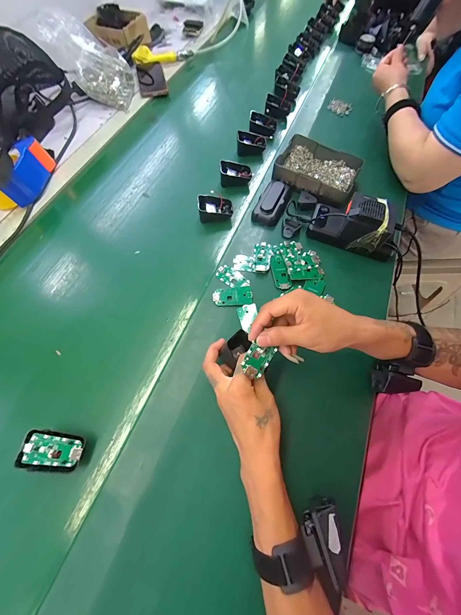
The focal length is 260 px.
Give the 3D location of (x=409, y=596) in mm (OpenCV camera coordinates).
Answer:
(202, 325, 302)

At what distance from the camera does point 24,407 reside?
0.52 m

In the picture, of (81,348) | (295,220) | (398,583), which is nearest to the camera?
(398,583)

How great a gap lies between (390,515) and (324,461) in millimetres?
99

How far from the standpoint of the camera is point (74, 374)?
61.0 centimetres

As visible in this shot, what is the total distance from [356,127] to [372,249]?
43.6cm

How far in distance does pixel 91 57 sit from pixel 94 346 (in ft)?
2.44

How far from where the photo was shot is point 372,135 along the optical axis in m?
0.63

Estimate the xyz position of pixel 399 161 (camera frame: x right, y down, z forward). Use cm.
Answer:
(35.1, -30.4, 51.4)

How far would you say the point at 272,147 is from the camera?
23.82 inches

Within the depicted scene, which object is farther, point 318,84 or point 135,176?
point 318,84

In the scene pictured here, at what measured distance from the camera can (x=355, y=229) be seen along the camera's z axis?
42.6cm

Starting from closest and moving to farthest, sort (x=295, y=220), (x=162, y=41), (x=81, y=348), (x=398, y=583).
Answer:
(x=398, y=583)
(x=295, y=220)
(x=81, y=348)
(x=162, y=41)

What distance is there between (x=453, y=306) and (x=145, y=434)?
1.43 m

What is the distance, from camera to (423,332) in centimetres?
32.4

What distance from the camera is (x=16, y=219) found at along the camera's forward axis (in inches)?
20.46

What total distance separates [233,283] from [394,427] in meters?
0.35

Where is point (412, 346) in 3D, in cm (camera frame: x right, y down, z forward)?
(22.3, 4.7, 31.4)

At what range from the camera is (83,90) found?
676 mm

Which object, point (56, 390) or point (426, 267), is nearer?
point (56, 390)

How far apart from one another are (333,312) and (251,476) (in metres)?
0.21

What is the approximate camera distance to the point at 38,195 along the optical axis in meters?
0.54

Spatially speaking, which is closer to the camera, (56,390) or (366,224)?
(366,224)
